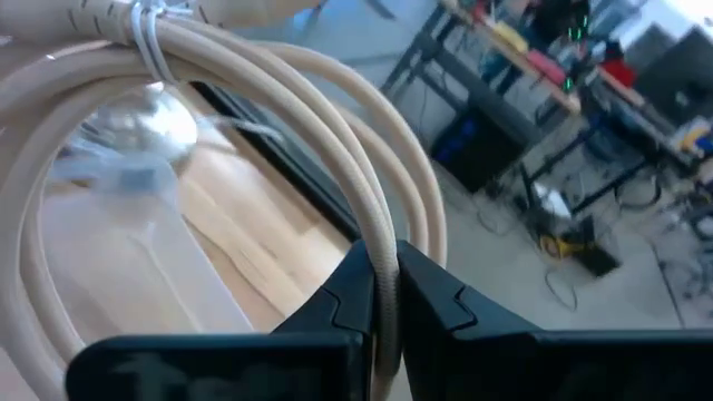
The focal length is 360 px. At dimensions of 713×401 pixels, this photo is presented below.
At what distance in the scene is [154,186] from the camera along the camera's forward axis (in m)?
0.323

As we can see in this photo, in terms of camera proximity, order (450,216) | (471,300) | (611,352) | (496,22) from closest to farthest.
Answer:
(611,352) < (471,300) < (450,216) < (496,22)

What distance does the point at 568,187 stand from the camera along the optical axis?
10.551 ft

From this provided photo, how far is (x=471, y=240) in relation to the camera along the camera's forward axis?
2201 mm

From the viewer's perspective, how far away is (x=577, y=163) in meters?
3.067

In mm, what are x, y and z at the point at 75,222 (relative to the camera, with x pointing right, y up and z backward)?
(-216, -17, -277)

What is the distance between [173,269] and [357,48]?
10.813 ft

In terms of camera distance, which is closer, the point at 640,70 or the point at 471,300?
the point at 471,300

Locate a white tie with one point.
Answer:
(145,33)

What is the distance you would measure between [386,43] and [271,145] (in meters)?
3.644

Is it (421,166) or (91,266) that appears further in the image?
(91,266)

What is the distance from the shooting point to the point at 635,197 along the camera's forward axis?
282.1 cm

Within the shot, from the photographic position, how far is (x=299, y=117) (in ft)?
0.281

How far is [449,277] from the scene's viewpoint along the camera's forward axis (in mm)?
81

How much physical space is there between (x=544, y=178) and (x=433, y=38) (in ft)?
4.966

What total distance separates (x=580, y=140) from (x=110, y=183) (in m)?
3.257

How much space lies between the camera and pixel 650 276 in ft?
10.841

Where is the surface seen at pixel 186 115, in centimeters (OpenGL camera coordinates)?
(-17.0, 8.5, -36.5)
